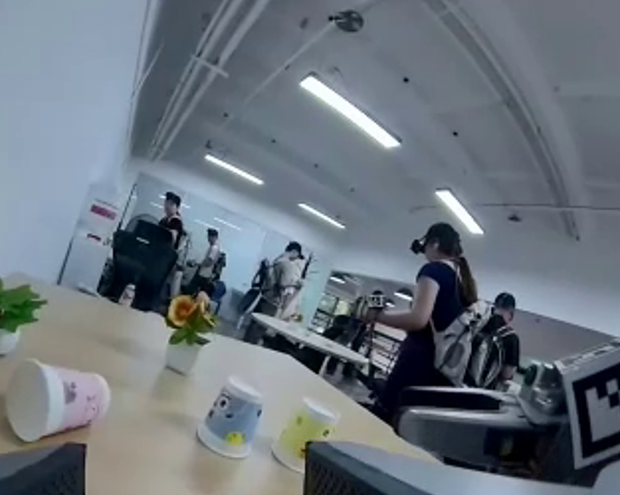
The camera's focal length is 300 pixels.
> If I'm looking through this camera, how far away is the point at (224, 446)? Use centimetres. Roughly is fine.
29 centimetres from the camera.
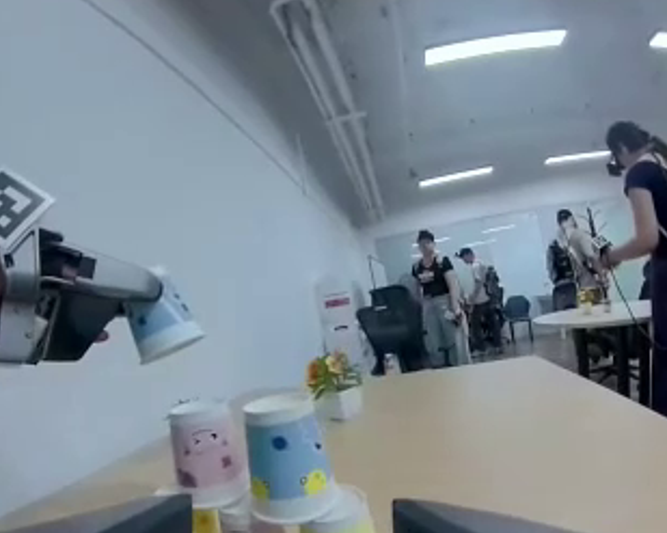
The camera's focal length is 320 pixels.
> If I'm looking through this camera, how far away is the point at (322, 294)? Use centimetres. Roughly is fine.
260 centimetres from the camera.
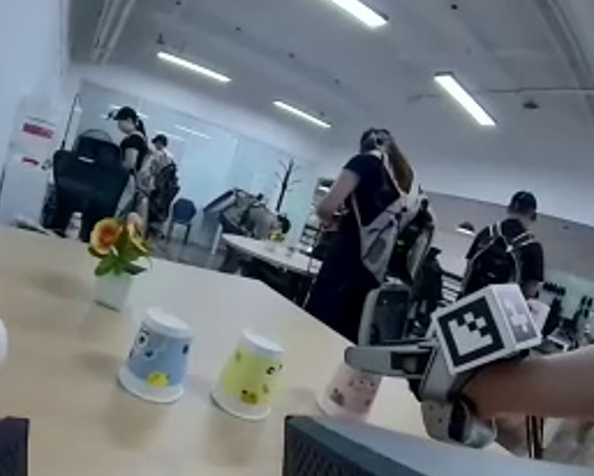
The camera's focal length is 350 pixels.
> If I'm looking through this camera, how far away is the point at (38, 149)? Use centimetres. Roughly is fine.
171 centimetres from the camera.
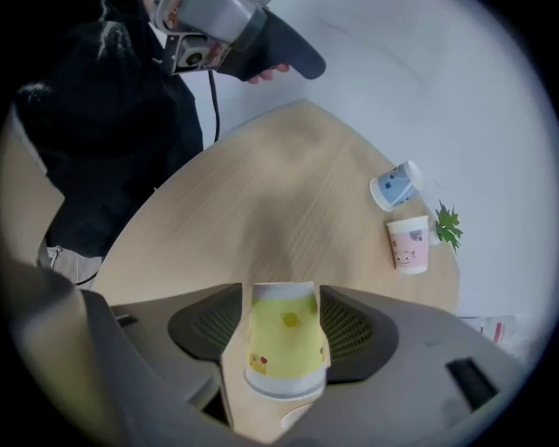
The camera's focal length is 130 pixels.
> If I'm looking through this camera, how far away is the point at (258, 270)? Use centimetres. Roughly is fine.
14 centimetres from the camera.
